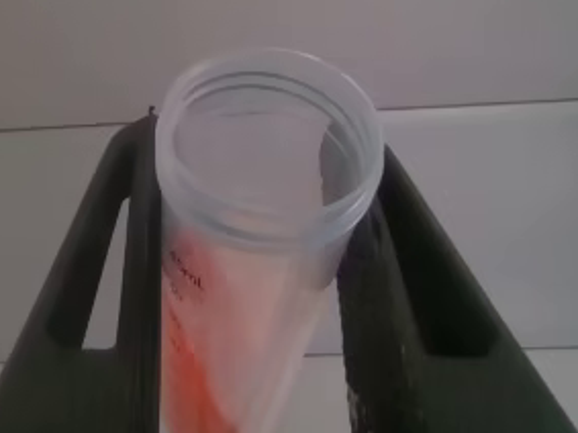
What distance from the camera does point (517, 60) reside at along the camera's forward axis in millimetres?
1174

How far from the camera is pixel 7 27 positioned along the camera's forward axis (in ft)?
3.555

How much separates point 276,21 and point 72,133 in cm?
40.0

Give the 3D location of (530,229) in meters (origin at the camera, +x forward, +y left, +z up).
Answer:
(1.162, -0.389, -0.019)

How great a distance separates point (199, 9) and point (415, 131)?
42.7cm

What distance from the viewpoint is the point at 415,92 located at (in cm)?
115.9

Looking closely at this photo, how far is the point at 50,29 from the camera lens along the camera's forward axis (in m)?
1.090

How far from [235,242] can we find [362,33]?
109.9 centimetres

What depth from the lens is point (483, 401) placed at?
7.8cm

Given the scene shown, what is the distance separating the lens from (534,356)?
3.564ft

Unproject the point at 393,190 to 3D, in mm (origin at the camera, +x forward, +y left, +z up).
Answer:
(108, -16, 4)

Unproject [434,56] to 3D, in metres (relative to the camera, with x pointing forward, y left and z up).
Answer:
(1.158, -0.242, 0.274)

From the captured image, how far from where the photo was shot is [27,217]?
3.438 feet

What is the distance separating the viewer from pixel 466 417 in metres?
0.075

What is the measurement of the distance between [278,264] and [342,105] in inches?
1.14

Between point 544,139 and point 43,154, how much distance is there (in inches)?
33.40

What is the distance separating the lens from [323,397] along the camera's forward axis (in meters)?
0.944
